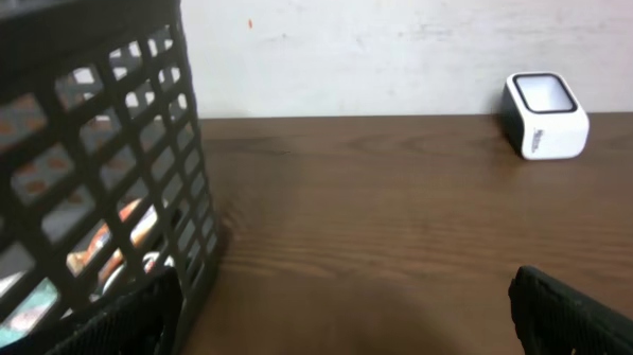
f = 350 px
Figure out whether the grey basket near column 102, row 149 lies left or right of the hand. left
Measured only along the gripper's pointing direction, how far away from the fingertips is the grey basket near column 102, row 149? 8.3 centimeters
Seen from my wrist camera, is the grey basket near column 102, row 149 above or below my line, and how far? 0.5 centimeters up
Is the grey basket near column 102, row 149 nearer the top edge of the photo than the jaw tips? yes
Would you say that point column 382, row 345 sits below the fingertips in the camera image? yes
